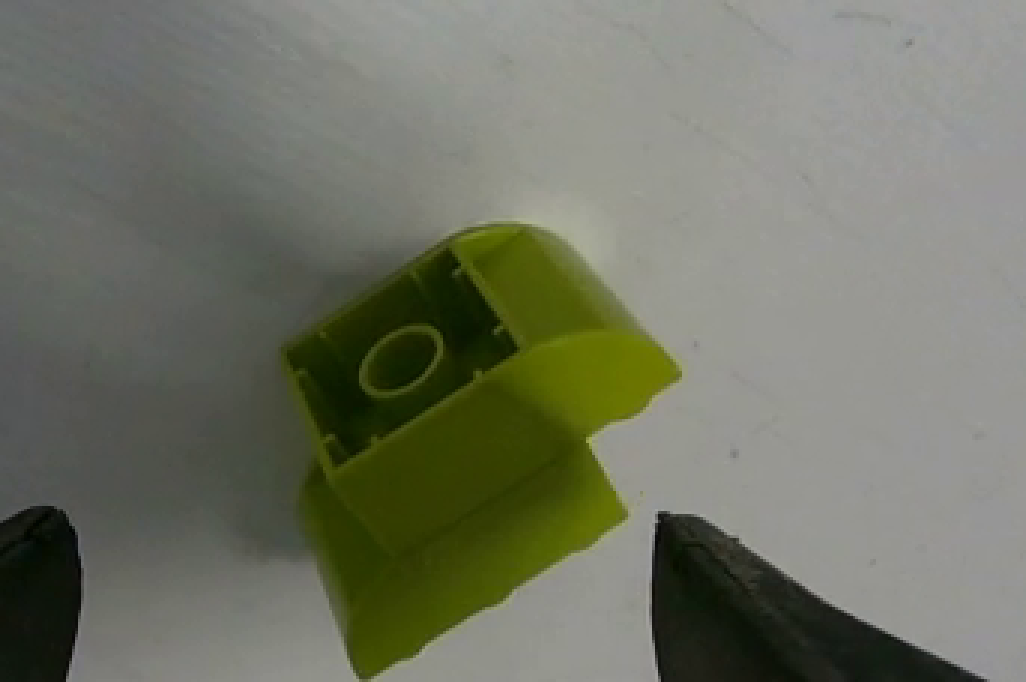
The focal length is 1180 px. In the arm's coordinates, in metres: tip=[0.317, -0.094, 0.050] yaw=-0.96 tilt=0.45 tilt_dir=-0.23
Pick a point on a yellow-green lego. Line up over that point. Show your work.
Yellow-green lego: pixel (456, 393)
Where the gripper would land: (332, 481)
Error right in the image ≈ 0.016 m
Error up in the image ≈ 0.013 m
Image right, in the arm's axes = (cos(yaw), sin(yaw)) = (cos(-0.96), sin(-0.96)) = (0.574, -0.819)
Image up, in the arm's axes = (-sin(yaw), cos(yaw)) = (0.819, 0.574)
Move = error right × image right + error up × image up = 0.016 × (0.574, -0.819) + 0.013 × (0.819, 0.574) = (0.020, -0.006) m
Goal = tip + move = (0.317, -0.094) + (0.020, -0.006) = (0.337, -0.100) m
Distance to move = √(0.020² + (-0.006)²) = 0.021 m
Lined up to begin with (within 0.02 m)? 0.021 ≥ 0.02, so no
